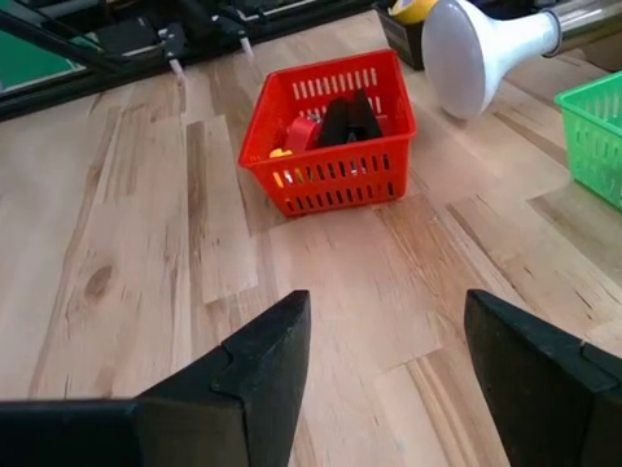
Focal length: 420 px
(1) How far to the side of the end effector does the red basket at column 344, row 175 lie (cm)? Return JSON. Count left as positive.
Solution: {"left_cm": 1.7}
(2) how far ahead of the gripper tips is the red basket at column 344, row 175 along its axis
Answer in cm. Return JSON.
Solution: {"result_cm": 18.2}
